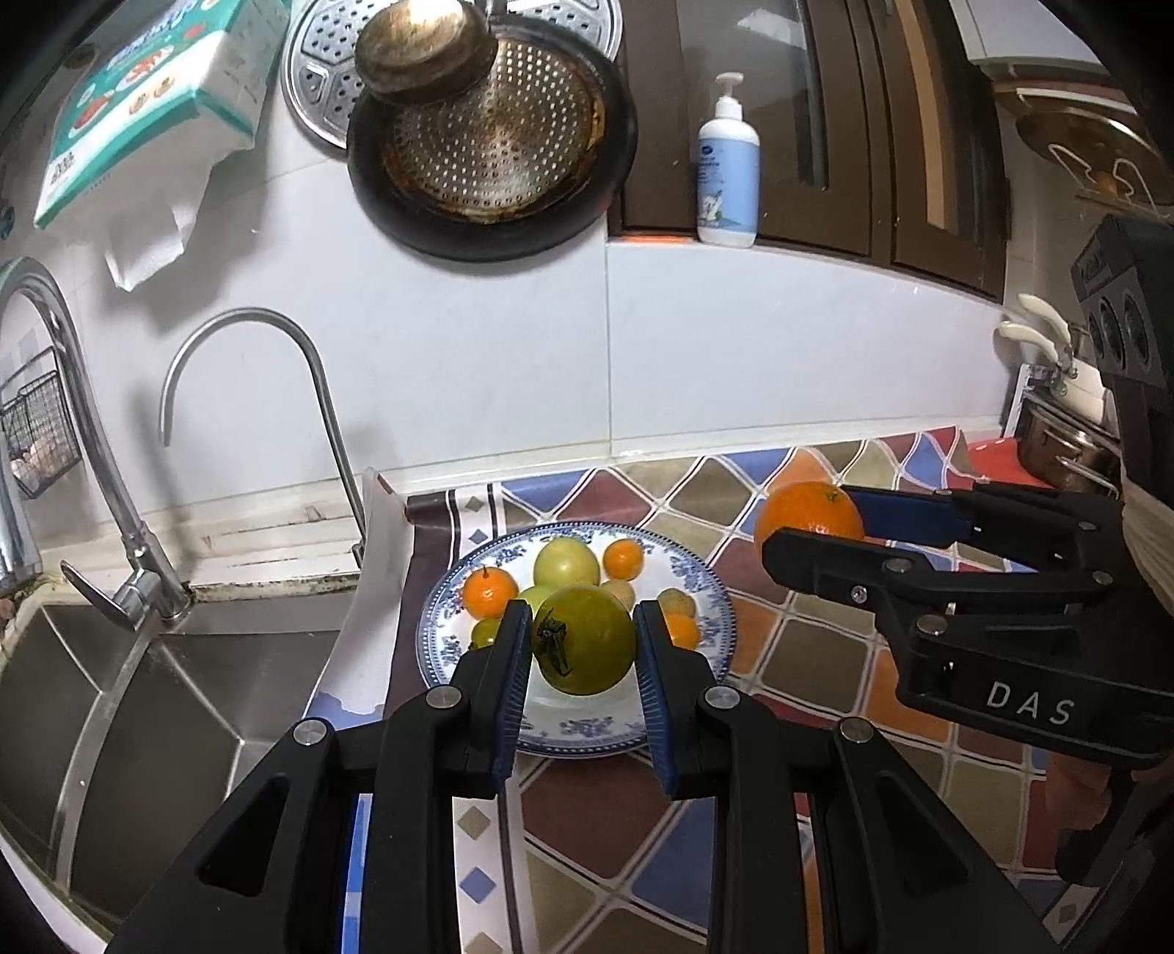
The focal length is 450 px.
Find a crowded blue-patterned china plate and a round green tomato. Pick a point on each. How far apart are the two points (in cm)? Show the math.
Crowded blue-patterned china plate: at (709, 588), depth: about 32.2 cm
Round green tomato: at (585, 641), depth: about 10.8 cm
Gap across the image: about 9.9 cm
Depth gap = 32.2 - 10.8 = 21.4 cm
Total distance = sqrt(gap across the image^2 + depth gap^2) = sqrt(9.9^2 + 21.4^2) = 23.6 cm
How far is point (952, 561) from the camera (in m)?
0.33
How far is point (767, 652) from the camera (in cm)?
27.7
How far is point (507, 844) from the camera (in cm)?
17.6
